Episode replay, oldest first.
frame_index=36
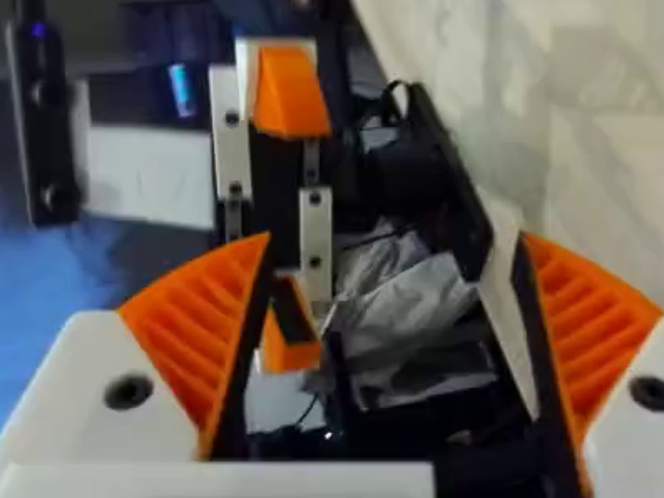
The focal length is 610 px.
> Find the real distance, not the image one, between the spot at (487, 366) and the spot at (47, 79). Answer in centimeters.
~113cm
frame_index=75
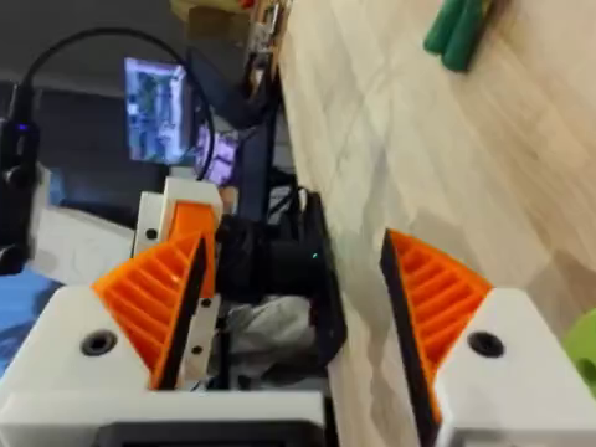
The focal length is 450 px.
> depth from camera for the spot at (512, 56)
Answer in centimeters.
~25cm
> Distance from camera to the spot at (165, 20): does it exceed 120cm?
yes
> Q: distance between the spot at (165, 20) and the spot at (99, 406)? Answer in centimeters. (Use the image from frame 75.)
~193cm
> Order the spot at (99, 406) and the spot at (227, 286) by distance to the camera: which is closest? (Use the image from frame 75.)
the spot at (99, 406)
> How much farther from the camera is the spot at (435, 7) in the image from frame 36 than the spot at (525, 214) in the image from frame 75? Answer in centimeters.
27cm
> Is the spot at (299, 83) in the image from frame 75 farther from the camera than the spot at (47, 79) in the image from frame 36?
yes
